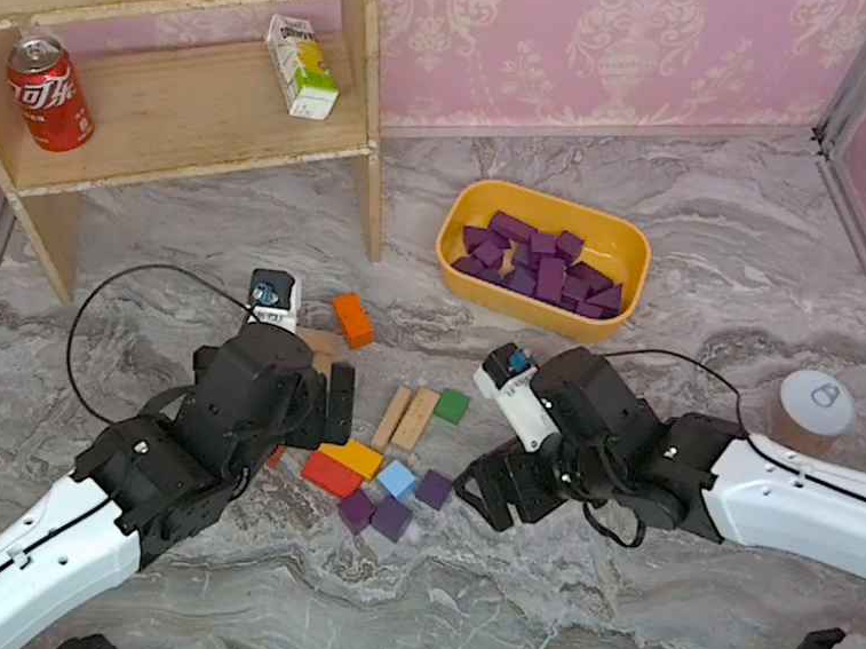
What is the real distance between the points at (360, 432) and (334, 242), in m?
0.27
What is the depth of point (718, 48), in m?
1.16
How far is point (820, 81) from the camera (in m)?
1.19
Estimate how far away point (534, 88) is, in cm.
120.8
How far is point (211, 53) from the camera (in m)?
1.02
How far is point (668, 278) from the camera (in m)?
1.08
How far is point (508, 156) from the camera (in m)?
1.21
